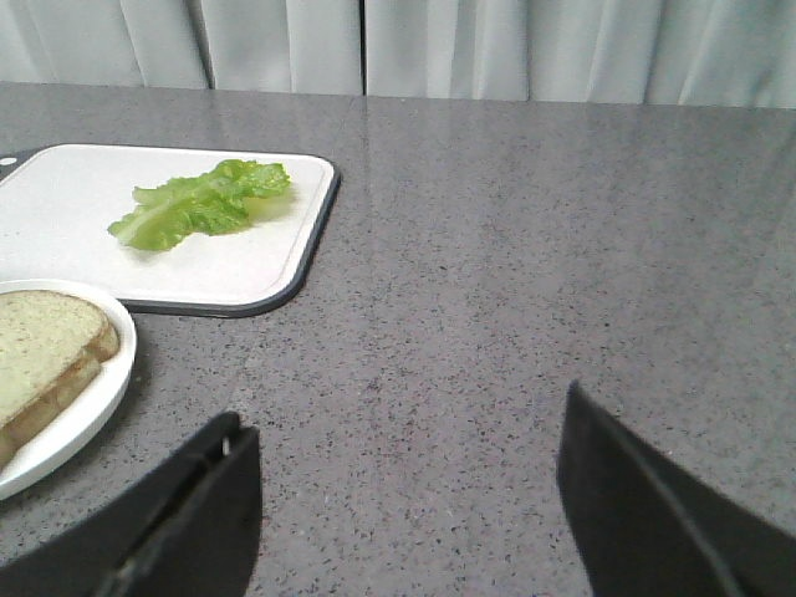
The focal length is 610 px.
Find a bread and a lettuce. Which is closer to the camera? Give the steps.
Bread: at (56, 336), depth ~ 38.1 cm
Lettuce: at (212, 202), depth ~ 51.2 cm
Compare the depths: 38.1 < 51.2
Closer: bread
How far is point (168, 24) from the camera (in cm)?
74.3
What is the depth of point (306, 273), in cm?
47.2
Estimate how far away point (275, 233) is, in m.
0.51
